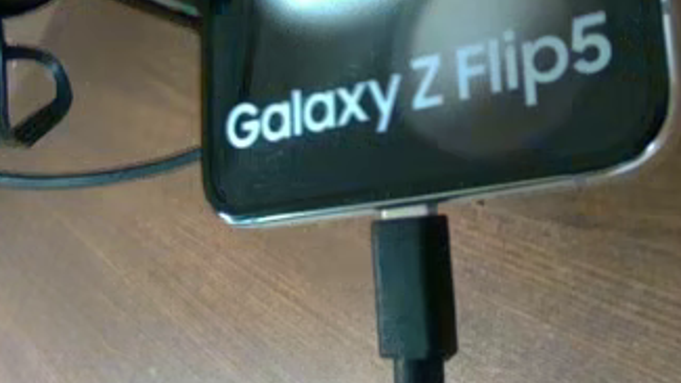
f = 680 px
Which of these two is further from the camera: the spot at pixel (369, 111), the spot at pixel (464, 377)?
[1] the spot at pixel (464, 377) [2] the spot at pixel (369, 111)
1

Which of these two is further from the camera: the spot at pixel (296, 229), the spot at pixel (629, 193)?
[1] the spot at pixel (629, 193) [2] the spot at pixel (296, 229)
2

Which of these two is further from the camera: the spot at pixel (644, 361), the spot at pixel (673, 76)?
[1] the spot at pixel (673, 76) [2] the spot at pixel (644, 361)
2

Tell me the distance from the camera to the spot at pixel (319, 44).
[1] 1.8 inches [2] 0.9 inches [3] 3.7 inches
3

